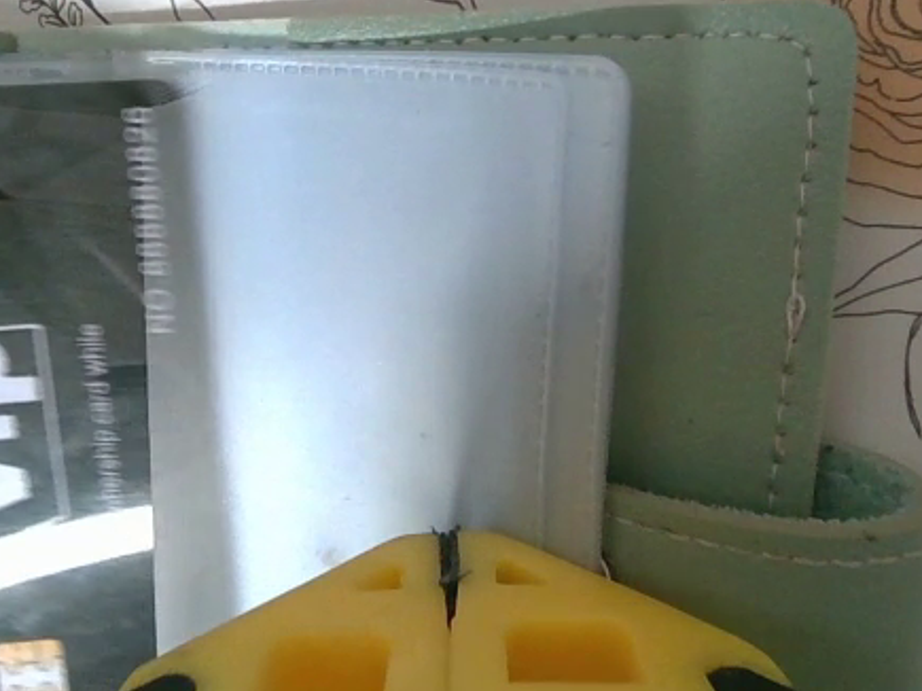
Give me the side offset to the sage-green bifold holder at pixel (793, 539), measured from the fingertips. right by 1.2in
